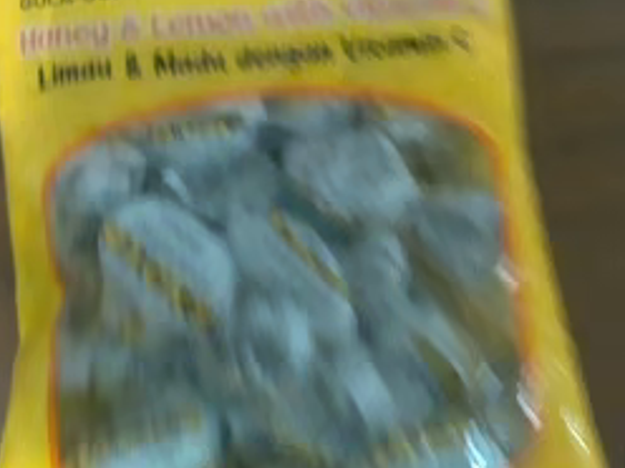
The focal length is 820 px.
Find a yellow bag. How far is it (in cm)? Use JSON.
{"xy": [265, 197], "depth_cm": 14.3}
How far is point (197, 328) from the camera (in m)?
0.138
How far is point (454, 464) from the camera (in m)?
0.134
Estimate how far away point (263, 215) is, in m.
0.142
